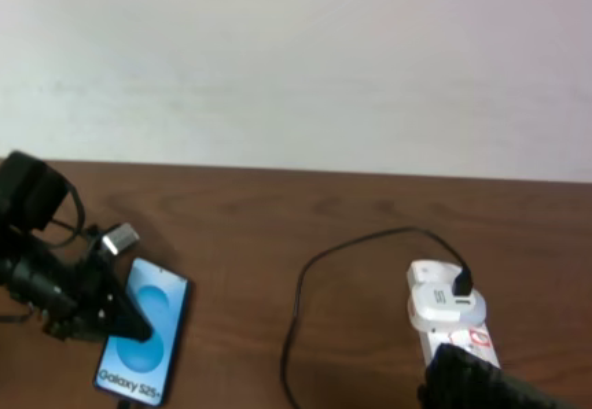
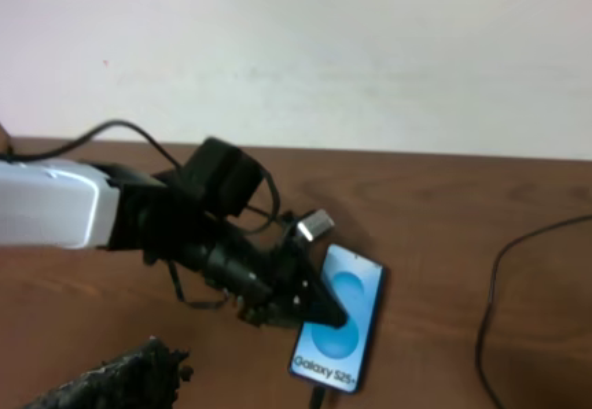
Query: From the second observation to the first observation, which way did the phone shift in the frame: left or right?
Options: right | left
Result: left
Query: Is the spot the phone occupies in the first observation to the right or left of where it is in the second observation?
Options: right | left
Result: left
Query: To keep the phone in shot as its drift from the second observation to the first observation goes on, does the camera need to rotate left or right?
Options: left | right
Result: left
